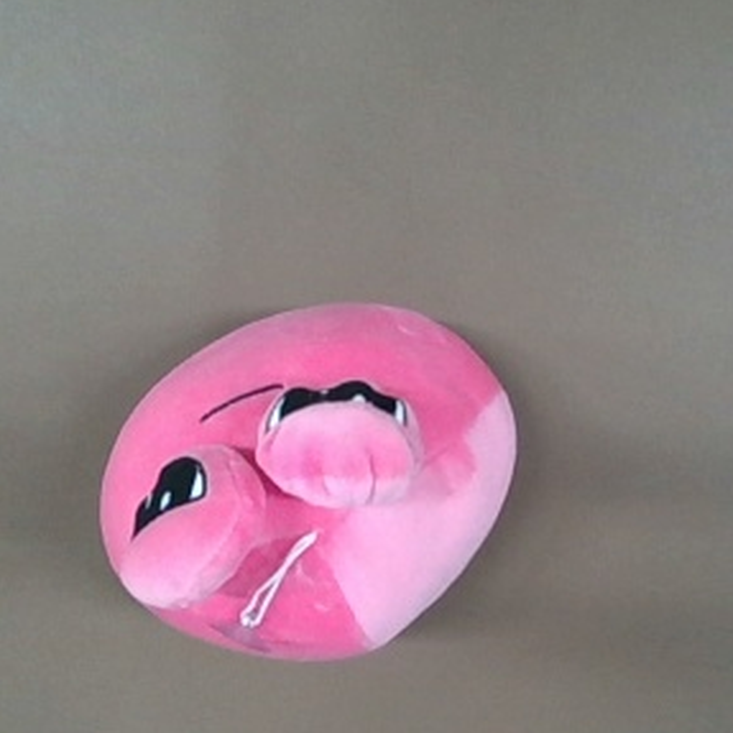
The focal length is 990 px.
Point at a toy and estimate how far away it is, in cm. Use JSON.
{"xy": [305, 481], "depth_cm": 33.1}
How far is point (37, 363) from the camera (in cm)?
50.3
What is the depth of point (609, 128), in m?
0.473
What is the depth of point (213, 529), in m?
0.323
